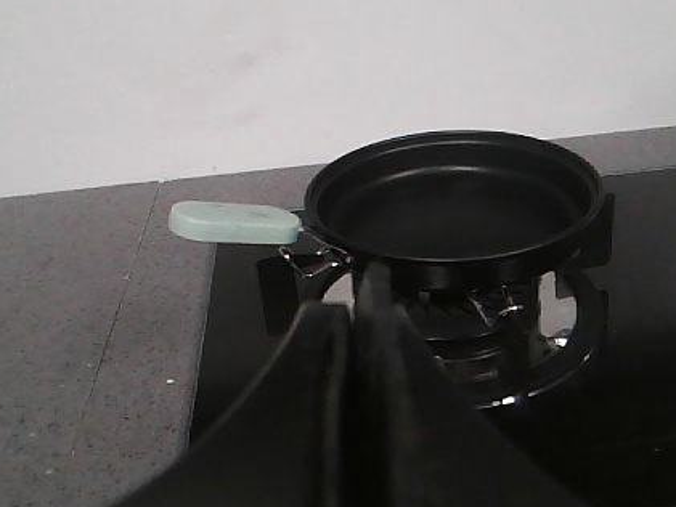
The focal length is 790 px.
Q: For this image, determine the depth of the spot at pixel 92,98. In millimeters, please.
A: 676 millimeters.
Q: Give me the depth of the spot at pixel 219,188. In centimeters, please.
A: 69.1 centimeters.
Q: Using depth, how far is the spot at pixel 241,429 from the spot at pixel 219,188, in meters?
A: 0.620 meters.
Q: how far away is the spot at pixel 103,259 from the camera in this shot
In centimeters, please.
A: 59.7 centimeters.
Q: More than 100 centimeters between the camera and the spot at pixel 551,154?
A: Nope.
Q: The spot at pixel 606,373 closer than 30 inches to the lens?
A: Yep.
